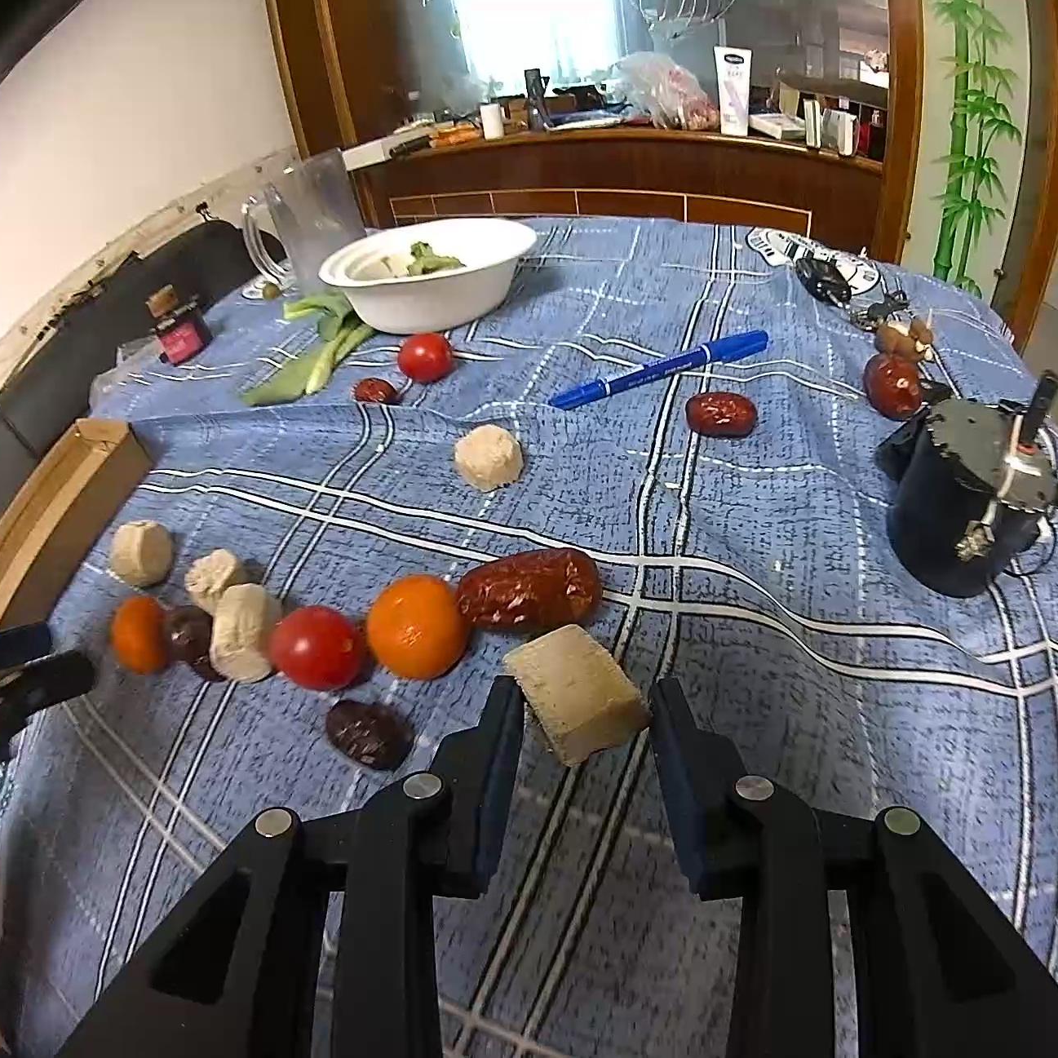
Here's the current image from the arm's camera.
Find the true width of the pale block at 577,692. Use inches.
~0.9 in
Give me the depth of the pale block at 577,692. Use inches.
~4.2 in
